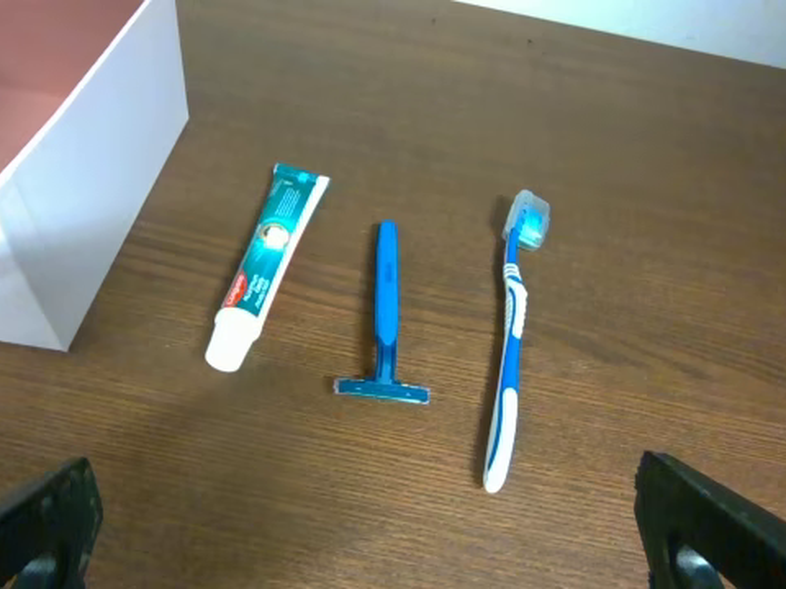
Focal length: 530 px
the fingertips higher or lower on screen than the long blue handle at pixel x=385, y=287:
lower
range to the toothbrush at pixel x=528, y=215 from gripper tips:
26 centimetres
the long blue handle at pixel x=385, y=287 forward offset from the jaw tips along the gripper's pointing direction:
17 centimetres
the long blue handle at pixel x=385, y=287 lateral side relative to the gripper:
right
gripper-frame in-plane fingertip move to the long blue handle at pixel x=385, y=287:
1 centimetre right; 4 centimetres down
